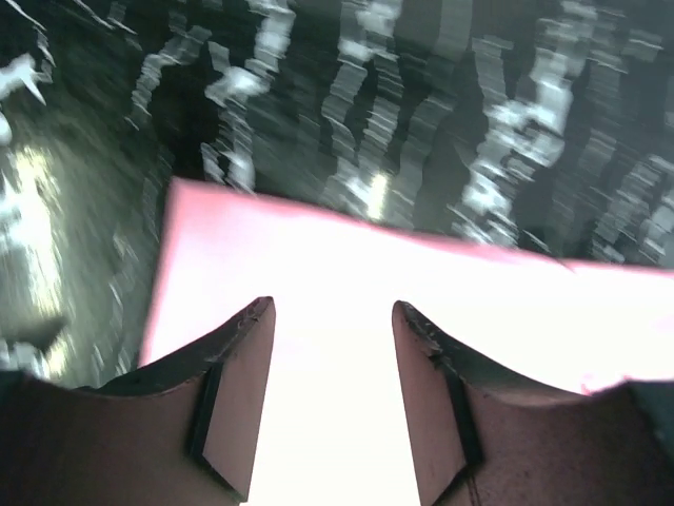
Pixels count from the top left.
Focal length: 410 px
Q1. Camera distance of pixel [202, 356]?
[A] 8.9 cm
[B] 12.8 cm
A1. A

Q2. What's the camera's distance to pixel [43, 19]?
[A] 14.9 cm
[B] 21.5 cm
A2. A

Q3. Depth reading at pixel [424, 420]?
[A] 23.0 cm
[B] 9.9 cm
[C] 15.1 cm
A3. B

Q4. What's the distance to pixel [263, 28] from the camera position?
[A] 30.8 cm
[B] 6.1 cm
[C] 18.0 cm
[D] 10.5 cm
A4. C

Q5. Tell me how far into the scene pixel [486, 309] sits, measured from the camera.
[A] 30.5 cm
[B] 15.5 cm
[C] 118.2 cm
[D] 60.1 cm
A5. A

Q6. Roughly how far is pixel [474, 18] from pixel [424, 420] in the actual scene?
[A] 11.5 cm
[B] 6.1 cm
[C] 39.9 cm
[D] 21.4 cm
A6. D

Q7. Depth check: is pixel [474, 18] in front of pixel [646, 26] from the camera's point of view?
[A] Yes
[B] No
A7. A

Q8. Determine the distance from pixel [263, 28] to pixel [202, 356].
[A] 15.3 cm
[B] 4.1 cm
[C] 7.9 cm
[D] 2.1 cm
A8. A

